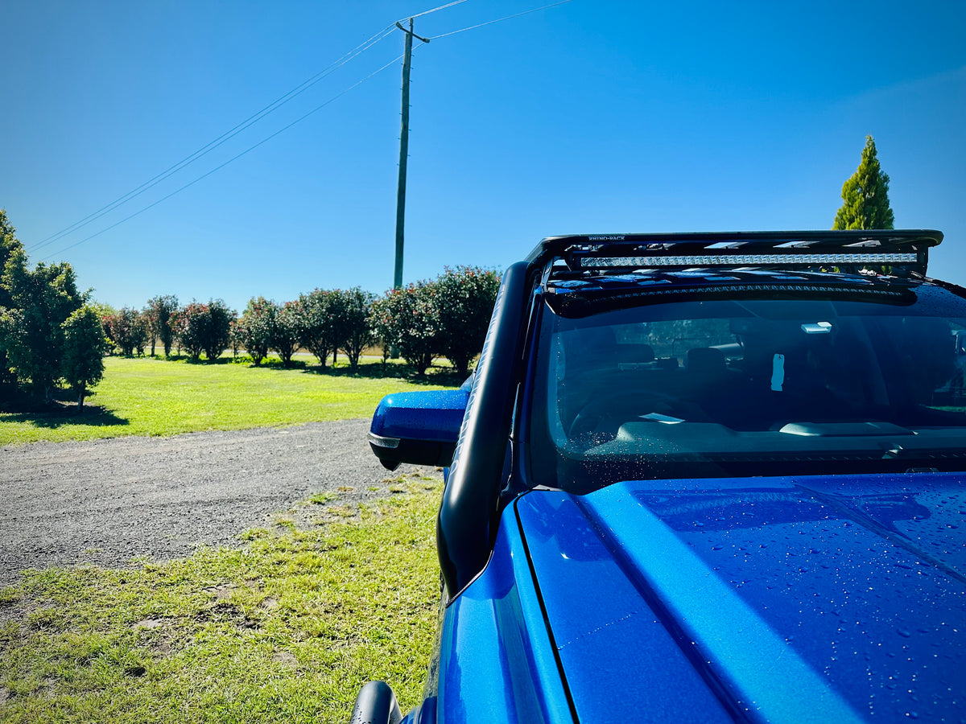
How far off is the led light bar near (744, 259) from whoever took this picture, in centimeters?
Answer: 181.3cm
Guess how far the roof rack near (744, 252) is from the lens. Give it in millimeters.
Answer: 1798mm
